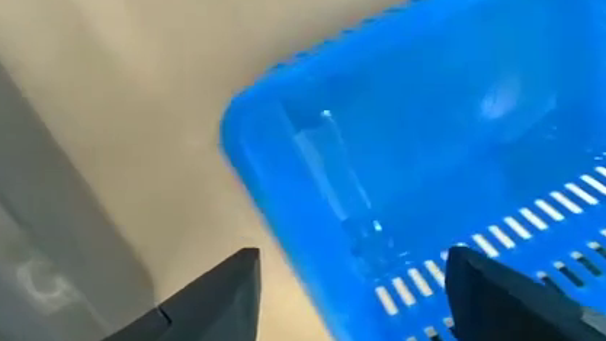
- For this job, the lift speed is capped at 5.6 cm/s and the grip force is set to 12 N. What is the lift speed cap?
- The lift speed is capped at 5.6 cm/s.
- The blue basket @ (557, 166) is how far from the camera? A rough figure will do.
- Approximately 185 millimeters
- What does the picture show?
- A blue plastic basket sits on a tan surface, with black gripper fingers at the bottom and a grey object on the left.
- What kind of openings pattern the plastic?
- Slots
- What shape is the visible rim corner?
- A rounded corner
